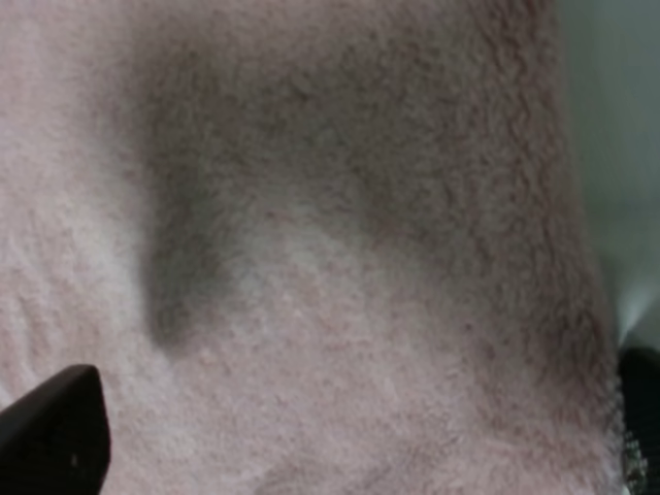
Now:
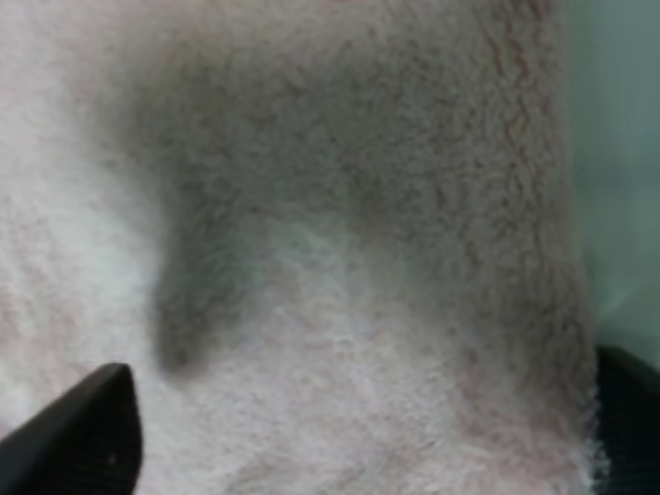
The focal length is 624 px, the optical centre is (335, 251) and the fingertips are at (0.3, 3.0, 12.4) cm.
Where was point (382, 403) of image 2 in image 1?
[404, 401]
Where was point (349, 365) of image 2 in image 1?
[368, 365]
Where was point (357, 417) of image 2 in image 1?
[380, 416]
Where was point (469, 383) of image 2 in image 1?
[488, 378]
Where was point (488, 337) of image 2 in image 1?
[504, 332]
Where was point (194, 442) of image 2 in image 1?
[221, 446]
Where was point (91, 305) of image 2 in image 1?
[115, 314]
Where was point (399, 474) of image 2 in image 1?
[424, 472]
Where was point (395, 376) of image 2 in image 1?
[415, 375]
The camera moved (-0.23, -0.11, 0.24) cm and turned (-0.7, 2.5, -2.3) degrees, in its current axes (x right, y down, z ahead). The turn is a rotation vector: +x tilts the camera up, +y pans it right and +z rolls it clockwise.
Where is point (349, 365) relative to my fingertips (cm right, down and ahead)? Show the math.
Match in image 1: (368, 365)
Lens distortion: small
Without the rotation = (368, 365) rotated by (0.7, -2.5, 2.3) degrees = (336, 358)
Shift in x = 336 - 349 = -13 px
Pixels from centre = 336 - 335 = 1 px
Depth = (focal length * move right - pixels from centre * move ahead) / shift = (624 * (-0.23) - 1 * 0.24) / (-13) = (-143.52 - 0.24) / (-13) = -143.76 / (-13) = 11.1 cm
Right of the camera = (x - centre x) * depth / focal length = (349 - 335) * 11.1 / 624 = 0.2 cm
Down from the camera = (y - centre y) * depth / focal length = (365 - 251) * 11.1 / 624 = 2.0 cm
From the fingertips = (right, down, depth) - fingertips = (0.2, 2.0, 11.1) - (0.3, 3.0, 12.4) = (-0.1, -1.0, -1.3) cm
Between the fingers? maybe
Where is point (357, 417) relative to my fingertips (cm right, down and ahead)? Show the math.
Match in image 1: (380, 416)
Lens distortion: small, but the parallax is too slight for a reliable depth
Depth by eye ~ 12.2 cm
Right of the camera = (x - centre x) * depth / focal length = (357 - 335) * 12.2 / 624 = 0.4 cm
Down from the camera = (y - centre y) * depth / focal length = (417 - 251) * 12.2 / 624 = 3.2 cm
From the fingertips = (right, down, depth) - fingertips = (0.4, 3.2, 12.2) - (0.3, 3.0, 12.4) = (0.1, 0.2, -0.2) cm
Between the fingers? yes
